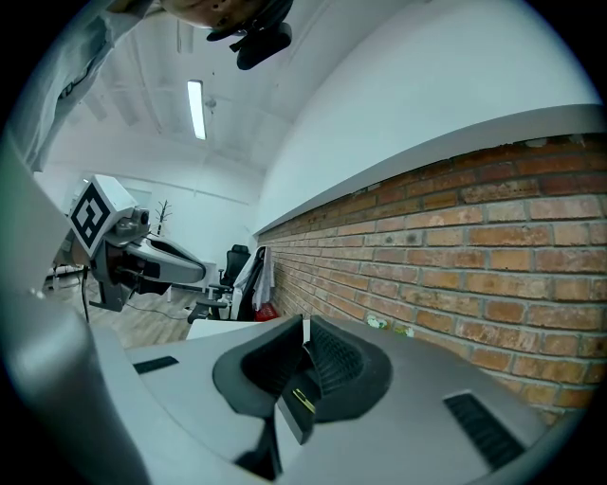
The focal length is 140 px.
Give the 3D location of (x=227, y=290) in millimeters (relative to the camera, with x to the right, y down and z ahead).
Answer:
(-914, 563, 1513)

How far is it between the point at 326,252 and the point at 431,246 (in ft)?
1.76

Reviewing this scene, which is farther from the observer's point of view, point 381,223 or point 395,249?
point 381,223

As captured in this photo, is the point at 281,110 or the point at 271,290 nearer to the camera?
the point at 271,290

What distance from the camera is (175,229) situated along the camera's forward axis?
253.2 centimetres

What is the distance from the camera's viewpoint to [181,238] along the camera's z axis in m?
2.58

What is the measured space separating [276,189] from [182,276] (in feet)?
5.84

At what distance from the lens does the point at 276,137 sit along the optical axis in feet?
7.95

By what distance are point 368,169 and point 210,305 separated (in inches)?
52.59

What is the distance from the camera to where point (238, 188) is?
10.844 feet

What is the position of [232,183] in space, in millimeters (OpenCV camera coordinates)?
(-1820, -1483, 3235)

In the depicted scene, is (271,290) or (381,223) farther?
(271,290)

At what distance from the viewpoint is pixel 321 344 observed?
0.285ft

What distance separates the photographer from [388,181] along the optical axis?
526 millimetres

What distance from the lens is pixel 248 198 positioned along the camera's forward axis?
11.208ft

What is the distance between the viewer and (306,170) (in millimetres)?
952

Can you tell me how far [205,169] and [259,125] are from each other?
182.3 cm
